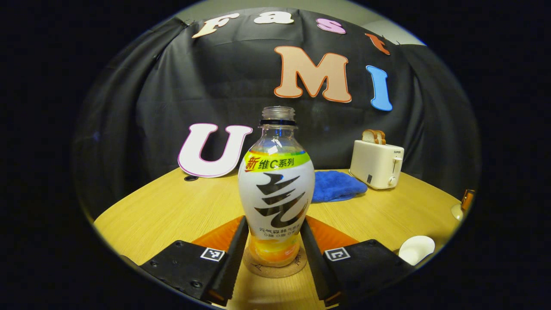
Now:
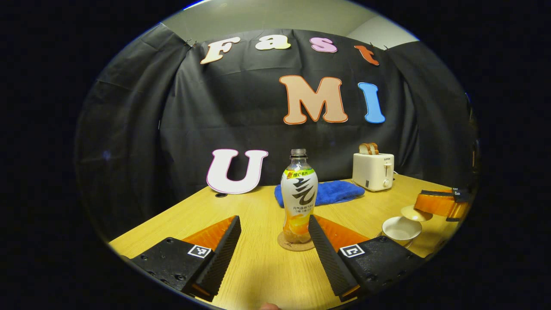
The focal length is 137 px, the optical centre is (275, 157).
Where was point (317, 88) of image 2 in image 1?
[318, 62]
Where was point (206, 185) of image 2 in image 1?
[178, 165]
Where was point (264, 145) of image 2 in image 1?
[248, 120]
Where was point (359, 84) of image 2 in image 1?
[367, 67]
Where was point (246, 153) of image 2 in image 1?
[227, 129]
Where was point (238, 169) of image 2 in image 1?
[216, 148]
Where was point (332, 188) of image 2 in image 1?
[327, 180]
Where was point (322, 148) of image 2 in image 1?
[317, 130]
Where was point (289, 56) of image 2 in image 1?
[291, 30]
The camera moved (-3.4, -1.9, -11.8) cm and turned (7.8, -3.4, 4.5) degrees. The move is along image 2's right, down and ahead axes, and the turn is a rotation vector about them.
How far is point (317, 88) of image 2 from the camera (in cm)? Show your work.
In image 1: (318, 62)
Lens distortion: too large to triangulate
Depth ≈ 66.4 cm
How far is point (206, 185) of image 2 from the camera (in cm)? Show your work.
In image 1: (178, 165)
Lens distortion: too large to triangulate
Depth ≈ 67.8 cm
